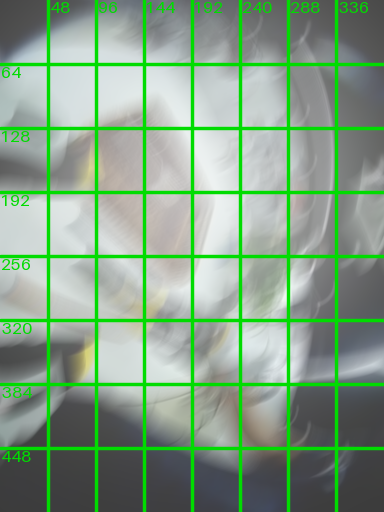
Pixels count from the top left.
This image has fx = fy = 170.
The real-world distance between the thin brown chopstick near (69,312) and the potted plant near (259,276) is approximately 63.0 cm.
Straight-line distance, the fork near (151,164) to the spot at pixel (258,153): 428.7 cm.
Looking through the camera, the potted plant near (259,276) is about 60.9 cm away.
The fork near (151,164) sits 30.3 cm from the camera.
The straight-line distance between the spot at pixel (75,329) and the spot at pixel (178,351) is 14.7 cm.
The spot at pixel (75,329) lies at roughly 19.5 cm from the camera.
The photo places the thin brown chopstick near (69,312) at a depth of 19.0 cm.
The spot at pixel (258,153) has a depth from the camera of 311.1 cm.
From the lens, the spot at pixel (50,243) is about 16.5 cm away.
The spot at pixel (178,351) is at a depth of 20.3 cm.
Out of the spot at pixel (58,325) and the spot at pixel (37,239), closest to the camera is the spot at pixel (37,239).
